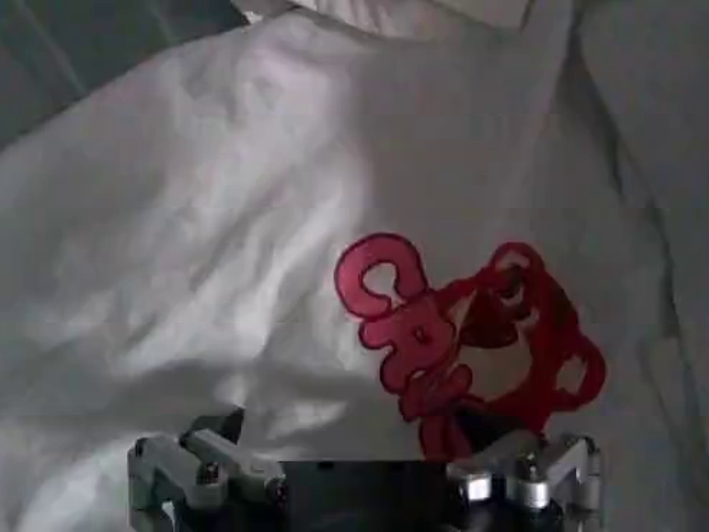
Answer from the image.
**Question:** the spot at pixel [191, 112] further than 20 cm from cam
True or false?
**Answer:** True

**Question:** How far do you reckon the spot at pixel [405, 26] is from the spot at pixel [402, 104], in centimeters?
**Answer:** 5.6

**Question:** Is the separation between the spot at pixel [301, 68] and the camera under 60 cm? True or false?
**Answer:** True

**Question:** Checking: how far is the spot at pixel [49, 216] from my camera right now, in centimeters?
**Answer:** 38.0

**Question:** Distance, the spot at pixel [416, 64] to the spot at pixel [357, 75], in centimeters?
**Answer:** 4.5

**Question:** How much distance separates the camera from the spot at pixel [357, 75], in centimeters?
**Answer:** 36.7

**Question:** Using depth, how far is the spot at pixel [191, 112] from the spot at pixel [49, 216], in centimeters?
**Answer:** 15.1

